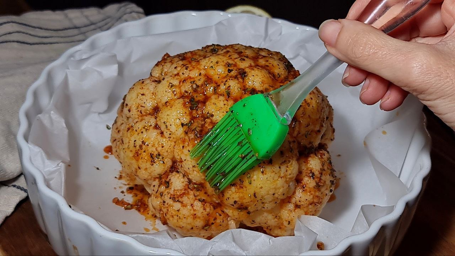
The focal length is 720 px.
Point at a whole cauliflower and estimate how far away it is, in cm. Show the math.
Position in the image: (193, 115)
Edges: (122, 103), (333, 188)
Size in the image = √((333 - 122)² + (188 - 103)²) = 227 px
Actual size ≈ 15.5 cm
Distance = focal length · actual size / size in the image = 720 · 15.5 / 227 = 49.2 cm
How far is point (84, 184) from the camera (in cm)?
53.5
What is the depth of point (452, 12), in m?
0.481
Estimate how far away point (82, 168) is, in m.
0.551
